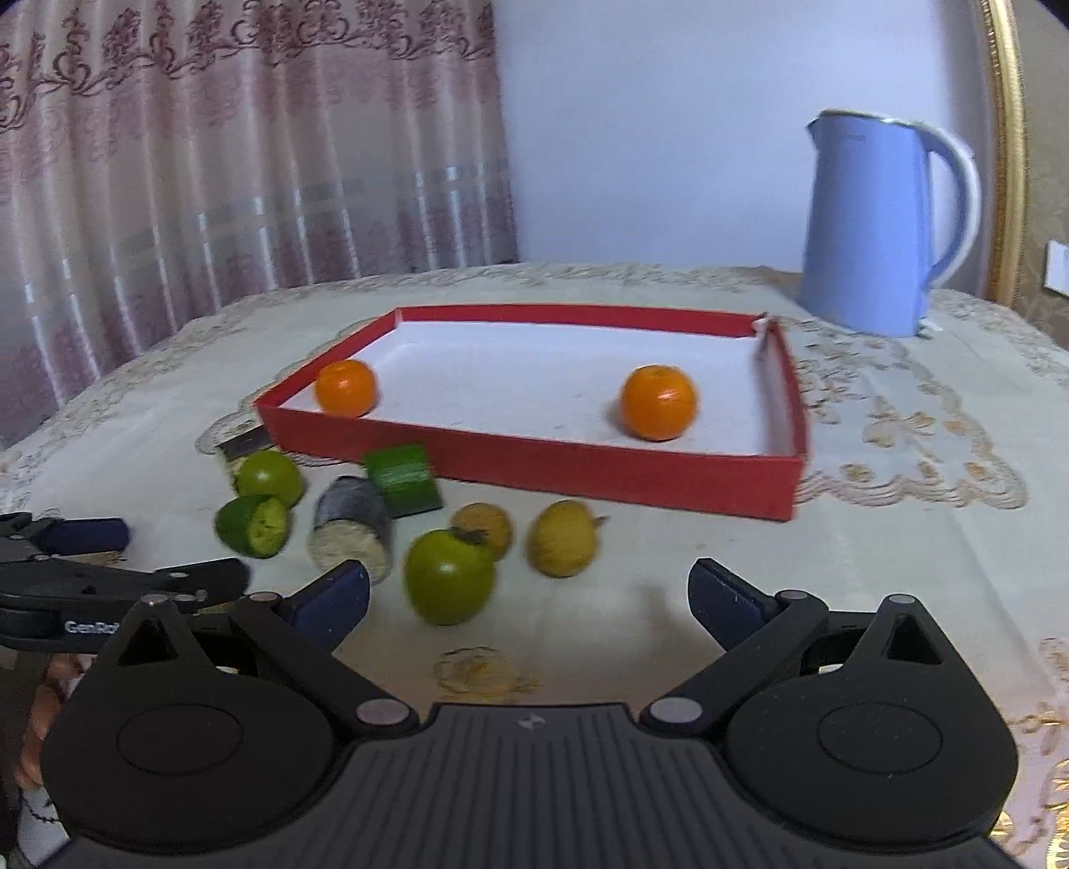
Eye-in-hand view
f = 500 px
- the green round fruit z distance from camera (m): 0.159
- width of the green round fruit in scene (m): 0.031
